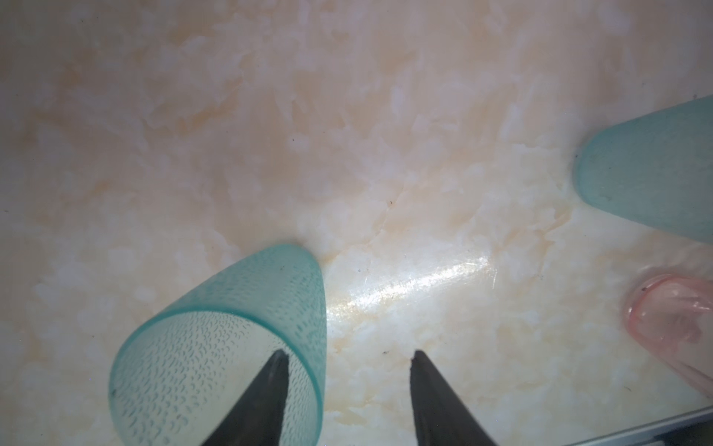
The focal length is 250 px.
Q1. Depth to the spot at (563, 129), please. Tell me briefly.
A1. Estimated at 18.1 cm.

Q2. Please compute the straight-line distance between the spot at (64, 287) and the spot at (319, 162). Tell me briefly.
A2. Roughly 23.4 cm.

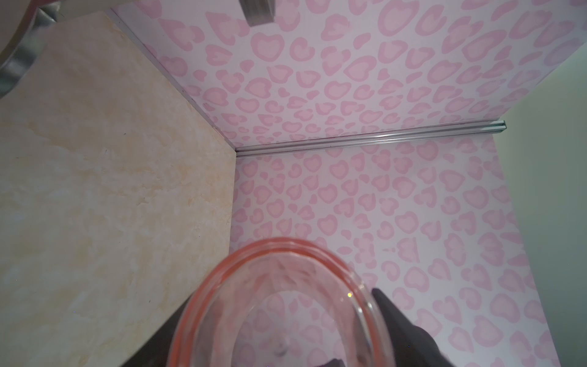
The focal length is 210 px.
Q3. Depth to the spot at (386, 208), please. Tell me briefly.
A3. Estimated at 72.3 cm.

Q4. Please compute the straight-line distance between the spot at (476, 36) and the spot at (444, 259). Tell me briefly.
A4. Roughly 57.3 cm.

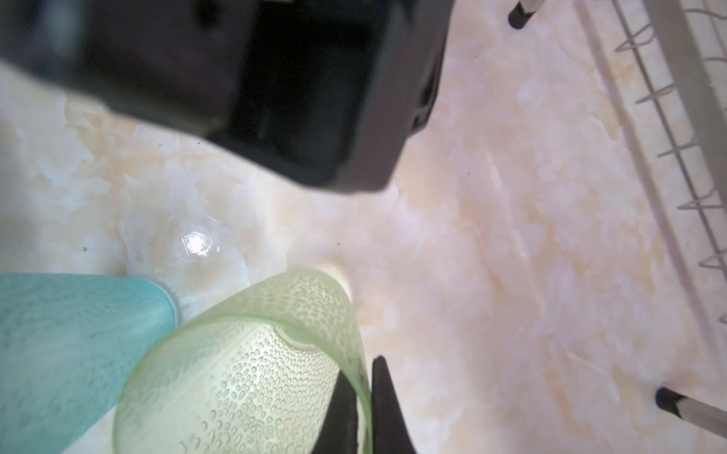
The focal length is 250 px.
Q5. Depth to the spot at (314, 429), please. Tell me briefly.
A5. Estimated at 11.7 cm.

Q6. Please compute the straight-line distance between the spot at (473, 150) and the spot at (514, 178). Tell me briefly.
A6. Roughly 3.9 cm.

